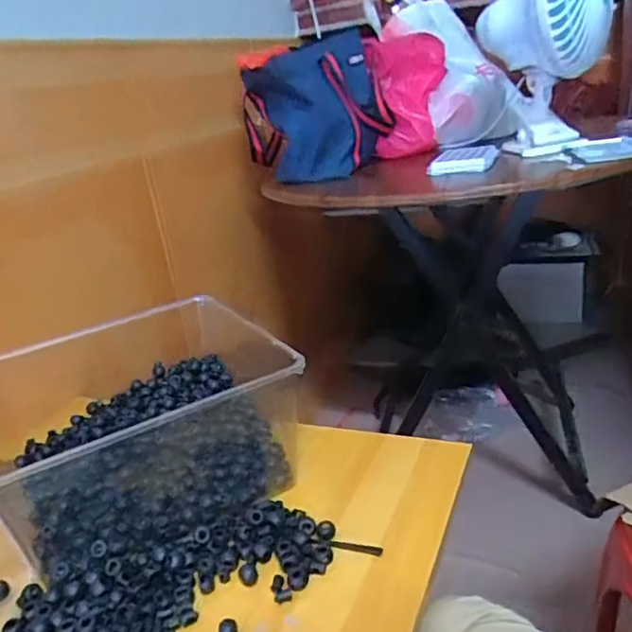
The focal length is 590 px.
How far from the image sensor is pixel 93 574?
514mm

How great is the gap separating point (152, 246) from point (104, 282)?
0.11 metres

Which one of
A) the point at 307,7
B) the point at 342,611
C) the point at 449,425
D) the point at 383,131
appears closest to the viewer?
the point at 342,611

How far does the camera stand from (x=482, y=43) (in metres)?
0.97

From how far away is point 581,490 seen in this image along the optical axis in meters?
1.21

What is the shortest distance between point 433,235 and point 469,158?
635 mm

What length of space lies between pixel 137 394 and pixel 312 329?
1.15 meters

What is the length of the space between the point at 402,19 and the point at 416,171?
289mm

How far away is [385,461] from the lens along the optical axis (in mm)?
660

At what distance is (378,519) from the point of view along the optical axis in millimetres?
584

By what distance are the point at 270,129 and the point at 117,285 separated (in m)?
0.40

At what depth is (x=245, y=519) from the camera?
568mm

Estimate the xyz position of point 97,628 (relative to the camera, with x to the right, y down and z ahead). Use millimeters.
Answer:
(-172, 246, 466)

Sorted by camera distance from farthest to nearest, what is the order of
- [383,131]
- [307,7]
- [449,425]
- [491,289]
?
[491,289]
[449,425]
[307,7]
[383,131]

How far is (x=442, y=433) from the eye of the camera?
1474mm

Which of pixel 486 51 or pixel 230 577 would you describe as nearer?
pixel 230 577

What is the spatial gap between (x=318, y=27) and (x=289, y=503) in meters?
1.03

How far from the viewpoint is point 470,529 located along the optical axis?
3.793ft

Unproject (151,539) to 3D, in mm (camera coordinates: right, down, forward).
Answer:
(-155, 211, 557)

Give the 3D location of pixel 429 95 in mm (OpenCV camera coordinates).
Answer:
(206, -403, 1078)

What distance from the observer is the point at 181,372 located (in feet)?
2.51

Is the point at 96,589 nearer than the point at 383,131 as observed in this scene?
Yes

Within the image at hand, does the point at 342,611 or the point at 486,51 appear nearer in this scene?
the point at 342,611
